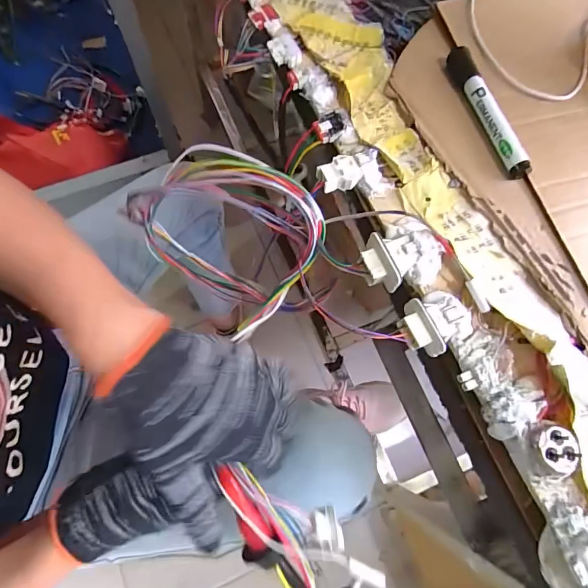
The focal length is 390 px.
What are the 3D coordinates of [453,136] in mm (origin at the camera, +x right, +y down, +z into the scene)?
(136, -135, 337)

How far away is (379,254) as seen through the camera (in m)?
0.28

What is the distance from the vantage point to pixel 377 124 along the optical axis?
1.119 ft

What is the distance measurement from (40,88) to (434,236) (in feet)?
4.61

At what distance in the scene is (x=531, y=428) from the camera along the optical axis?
254mm

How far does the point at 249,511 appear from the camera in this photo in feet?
0.84

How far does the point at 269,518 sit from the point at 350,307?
949 millimetres

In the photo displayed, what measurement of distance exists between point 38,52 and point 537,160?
1498 mm

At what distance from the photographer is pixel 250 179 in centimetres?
27.4

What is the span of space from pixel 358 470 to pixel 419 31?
425 millimetres

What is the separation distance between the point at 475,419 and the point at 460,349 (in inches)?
2.13

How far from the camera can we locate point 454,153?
33.2cm

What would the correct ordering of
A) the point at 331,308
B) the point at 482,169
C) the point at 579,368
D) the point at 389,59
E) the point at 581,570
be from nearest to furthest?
the point at 581,570, the point at 579,368, the point at 482,169, the point at 389,59, the point at 331,308

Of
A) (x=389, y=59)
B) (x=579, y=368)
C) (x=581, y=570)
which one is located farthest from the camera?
(x=389, y=59)

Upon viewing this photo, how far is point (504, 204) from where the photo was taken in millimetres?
313

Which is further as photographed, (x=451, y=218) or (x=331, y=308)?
(x=331, y=308)

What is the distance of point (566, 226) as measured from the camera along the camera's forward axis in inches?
12.11

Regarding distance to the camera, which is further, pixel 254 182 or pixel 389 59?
pixel 389 59

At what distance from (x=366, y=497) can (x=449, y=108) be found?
0.36m

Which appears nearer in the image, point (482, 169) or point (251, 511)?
point (251, 511)

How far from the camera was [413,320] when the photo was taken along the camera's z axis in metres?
0.27

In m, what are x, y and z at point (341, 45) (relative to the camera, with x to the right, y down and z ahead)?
(0.045, -0.235, 0.372)

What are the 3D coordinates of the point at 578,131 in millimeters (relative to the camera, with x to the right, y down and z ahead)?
(245, -141, 339)
